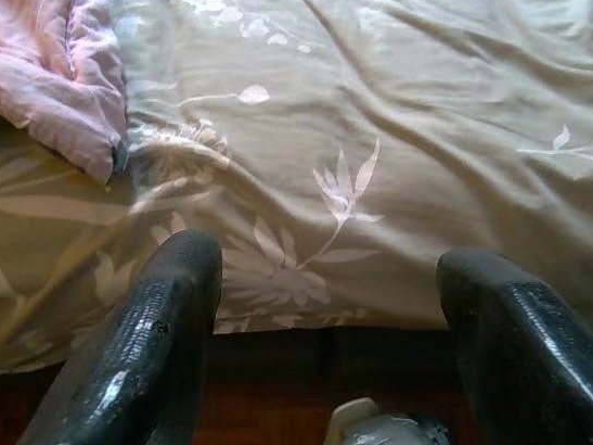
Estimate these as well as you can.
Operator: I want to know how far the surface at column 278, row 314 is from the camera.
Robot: 13.1 inches.
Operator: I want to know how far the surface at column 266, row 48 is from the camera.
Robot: 13.8 inches.
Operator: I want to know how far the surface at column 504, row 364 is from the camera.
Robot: 2.7 inches.
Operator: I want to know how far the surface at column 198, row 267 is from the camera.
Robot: 3.2 inches.
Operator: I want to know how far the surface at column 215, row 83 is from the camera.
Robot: 13.1 inches.
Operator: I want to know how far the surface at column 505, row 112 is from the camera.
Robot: 12.4 inches.
